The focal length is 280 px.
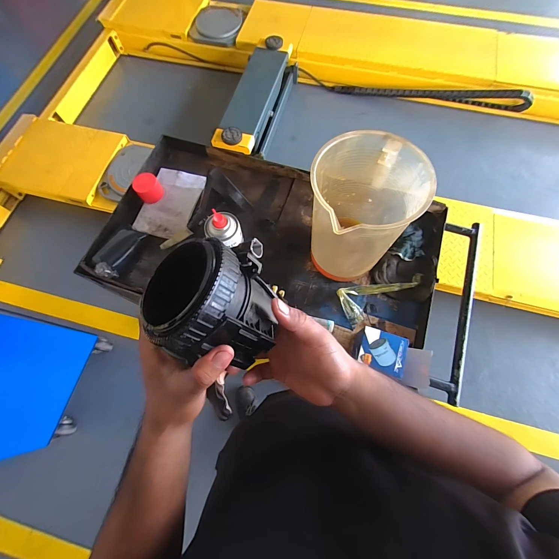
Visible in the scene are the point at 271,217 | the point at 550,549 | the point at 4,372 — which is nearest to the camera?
the point at 550,549

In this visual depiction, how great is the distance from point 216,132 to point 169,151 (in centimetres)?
98.3

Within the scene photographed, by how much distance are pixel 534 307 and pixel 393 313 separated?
1.22 metres

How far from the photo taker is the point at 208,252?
0.23m

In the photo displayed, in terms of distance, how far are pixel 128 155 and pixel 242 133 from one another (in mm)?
764

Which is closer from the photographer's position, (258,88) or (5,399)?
(5,399)

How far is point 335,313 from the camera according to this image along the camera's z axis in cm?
65.5

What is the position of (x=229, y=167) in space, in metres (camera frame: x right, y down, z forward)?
(-0.150, -0.332, 0.839)

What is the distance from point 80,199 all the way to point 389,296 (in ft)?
6.32

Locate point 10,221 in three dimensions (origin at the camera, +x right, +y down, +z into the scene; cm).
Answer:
(-179.9, -38.5, 188.2)

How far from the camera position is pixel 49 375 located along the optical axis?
112.3 cm

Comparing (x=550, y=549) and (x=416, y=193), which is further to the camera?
(x=416, y=193)

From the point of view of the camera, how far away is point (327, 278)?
27.16 inches

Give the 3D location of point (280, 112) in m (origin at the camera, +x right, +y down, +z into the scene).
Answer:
(0.007, -1.239, 2.093)

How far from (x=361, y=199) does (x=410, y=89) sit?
2078mm

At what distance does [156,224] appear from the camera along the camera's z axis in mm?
772

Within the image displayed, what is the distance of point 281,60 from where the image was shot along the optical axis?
1995 millimetres

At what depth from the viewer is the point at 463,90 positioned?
2.02 meters

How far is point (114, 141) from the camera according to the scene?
1.85 m

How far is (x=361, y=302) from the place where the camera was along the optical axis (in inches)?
25.94

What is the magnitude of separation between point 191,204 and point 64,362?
944 millimetres

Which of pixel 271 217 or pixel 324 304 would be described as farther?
pixel 271 217

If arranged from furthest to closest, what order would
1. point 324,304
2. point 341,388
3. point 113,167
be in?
point 113,167
point 324,304
point 341,388
